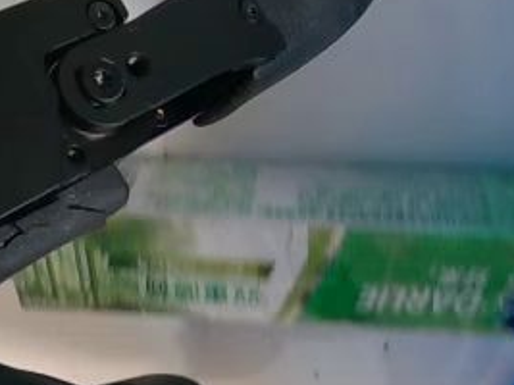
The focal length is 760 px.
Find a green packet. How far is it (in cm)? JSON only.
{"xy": [443, 249], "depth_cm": 16.8}
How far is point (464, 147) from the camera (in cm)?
18.5
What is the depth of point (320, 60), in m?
0.18
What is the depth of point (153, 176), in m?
0.19
